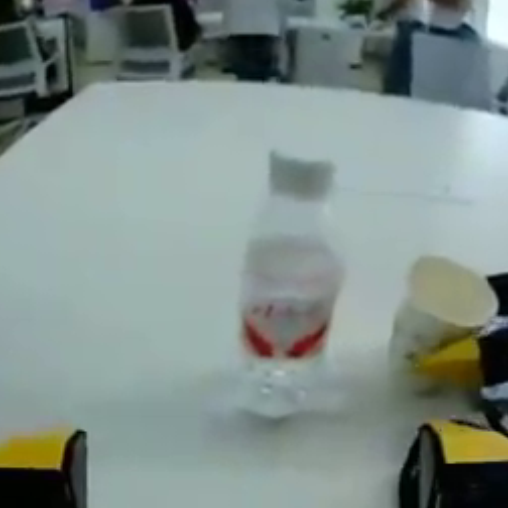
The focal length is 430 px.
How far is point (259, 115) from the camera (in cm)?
81.3
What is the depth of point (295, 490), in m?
0.23
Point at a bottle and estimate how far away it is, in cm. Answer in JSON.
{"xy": [293, 269], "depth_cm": 20.5}
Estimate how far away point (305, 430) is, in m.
0.27
